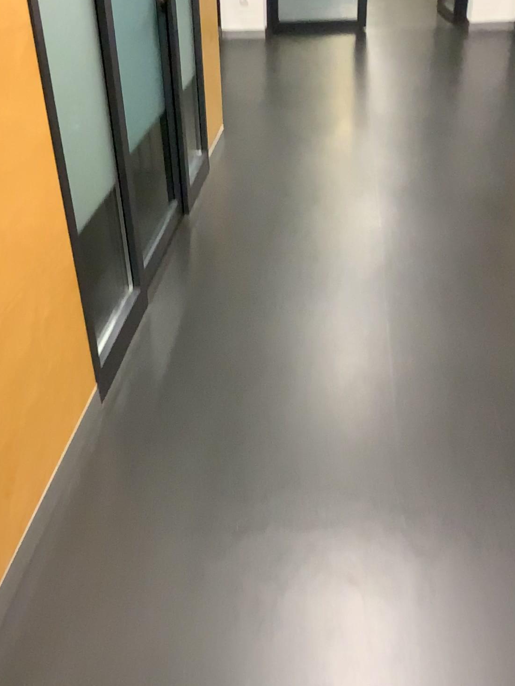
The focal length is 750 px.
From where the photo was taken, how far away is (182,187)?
12.4 ft

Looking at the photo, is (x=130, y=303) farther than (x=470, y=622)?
Yes

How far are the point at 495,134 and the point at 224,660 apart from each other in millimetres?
3694

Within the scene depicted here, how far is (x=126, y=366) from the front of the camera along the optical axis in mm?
2477

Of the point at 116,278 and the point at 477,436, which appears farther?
the point at 116,278

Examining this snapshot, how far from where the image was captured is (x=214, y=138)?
423 centimetres

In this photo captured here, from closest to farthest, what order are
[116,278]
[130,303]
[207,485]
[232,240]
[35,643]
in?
[35,643] < [207,485] < [116,278] < [130,303] < [232,240]

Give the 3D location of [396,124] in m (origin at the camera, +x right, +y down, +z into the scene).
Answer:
(0.83, -1.31, 4.54)

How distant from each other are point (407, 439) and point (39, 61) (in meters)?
1.37

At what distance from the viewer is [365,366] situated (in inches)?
94.0

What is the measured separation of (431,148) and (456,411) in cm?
240

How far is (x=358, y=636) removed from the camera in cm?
154

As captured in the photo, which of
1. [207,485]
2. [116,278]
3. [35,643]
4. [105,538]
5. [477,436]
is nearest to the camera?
[35,643]

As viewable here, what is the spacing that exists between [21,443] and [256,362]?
924 mm

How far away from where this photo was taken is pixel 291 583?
1666 millimetres

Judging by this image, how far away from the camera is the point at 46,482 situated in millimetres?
1857

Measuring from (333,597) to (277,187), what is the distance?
8.36 feet

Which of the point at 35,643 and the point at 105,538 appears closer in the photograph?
the point at 35,643

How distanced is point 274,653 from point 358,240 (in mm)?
2078

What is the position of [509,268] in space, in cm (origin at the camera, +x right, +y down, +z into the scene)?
(100, -30, 304)

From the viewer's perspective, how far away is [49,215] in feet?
6.02

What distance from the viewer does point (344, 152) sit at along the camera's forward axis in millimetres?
4168

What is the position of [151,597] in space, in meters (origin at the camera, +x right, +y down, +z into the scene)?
(-0.24, 0.57, 1.64)
